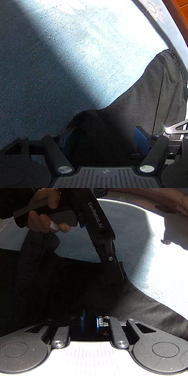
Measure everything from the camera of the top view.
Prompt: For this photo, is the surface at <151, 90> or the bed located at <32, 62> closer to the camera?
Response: The bed located at <32, 62>.

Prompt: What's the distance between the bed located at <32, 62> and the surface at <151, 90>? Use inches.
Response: 8.7 inches.

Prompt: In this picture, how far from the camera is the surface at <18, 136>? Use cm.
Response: 12.4 centimetres.

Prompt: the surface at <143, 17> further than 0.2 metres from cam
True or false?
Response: True.

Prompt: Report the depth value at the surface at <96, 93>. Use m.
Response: 0.197 metres.

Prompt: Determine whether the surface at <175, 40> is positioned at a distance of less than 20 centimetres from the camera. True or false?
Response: False.

